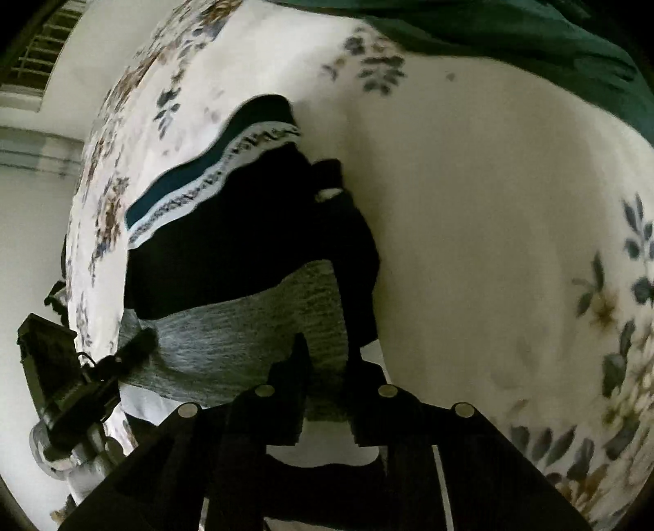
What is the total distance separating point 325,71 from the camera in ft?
0.505

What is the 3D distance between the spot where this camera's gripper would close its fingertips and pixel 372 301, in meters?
0.031

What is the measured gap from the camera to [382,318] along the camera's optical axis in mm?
134

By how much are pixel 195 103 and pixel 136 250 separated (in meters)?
0.179

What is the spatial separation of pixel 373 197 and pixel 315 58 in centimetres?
14.1

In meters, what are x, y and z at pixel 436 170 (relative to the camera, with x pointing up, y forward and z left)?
(0.055, 0.125, -0.061)

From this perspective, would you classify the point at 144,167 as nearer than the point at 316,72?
No

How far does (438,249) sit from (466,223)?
2.2 centimetres

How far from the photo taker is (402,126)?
0.437 ft

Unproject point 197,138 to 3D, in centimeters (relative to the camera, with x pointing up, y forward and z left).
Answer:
(13.1, 20.6, 13.1)

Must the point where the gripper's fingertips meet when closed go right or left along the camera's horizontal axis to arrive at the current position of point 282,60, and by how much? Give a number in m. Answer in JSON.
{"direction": "left", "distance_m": 0.043}

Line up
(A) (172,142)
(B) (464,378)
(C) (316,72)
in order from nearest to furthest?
1. (B) (464,378)
2. (C) (316,72)
3. (A) (172,142)

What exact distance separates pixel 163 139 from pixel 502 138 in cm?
34.1

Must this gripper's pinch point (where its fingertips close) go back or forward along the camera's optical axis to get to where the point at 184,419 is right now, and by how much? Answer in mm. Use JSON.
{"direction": "back", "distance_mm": 72}

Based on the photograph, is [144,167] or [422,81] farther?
[144,167]

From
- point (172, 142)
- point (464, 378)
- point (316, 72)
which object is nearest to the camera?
point (464, 378)

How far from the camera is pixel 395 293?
0.433 feet

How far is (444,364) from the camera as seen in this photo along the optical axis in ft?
0.391

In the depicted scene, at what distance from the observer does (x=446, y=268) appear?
121 mm

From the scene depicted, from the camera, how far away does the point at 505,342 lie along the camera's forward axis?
0.105 metres

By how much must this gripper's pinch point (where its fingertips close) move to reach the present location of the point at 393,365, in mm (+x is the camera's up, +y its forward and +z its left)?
(-17, 1, -35)

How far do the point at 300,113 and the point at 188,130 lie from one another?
0.145m

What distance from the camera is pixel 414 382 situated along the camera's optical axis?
0.126 meters

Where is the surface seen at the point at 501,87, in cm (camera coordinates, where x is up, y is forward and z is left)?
(12.2, 10.6, -11.6)

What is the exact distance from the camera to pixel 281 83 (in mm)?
170

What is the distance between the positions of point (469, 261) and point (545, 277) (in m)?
0.047
